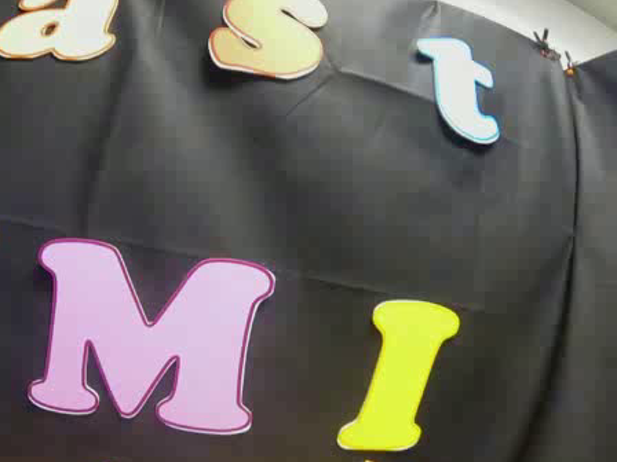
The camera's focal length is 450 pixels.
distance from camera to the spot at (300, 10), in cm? The picture puts the spot at (300, 10) at a depth of 86.5 centimeters.
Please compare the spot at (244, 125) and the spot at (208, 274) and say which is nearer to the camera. Between the spot at (208, 274) and the spot at (244, 125), the nearer to the camera turns out to be the spot at (208, 274).
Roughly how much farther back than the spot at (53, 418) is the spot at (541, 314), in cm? Along the viewing axis, the spot at (541, 314) lies beyond the spot at (53, 418) by 25.4 centimeters.
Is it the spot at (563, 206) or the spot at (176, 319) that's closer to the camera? Comparing the spot at (563, 206) and the spot at (176, 319), the smaller distance from the camera belongs to the spot at (176, 319).
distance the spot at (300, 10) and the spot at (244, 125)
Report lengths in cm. The estimated distance from the spot at (244, 125) to the spot at (300, 10) is 39.2 centimeters.
